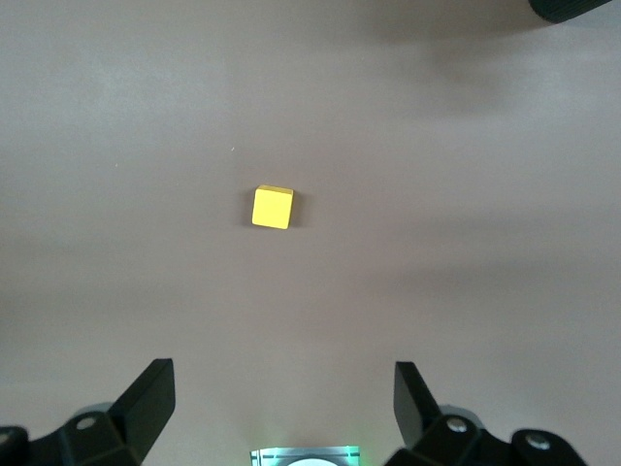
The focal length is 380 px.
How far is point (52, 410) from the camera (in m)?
0.649
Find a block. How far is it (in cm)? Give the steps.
Position in the image: (273, 201)
Edges: (269, 226), (275, 187)
Size in pixels = √((275 - 269)² + (226 - 187)²) = 39 px
Actual size ≈ 5.4 cm
Depth = focal length · actual size / size in pixels = 380 · 5.4 / 39 = 52.6 cm
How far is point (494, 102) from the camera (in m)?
0.524
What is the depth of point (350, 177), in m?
0.550
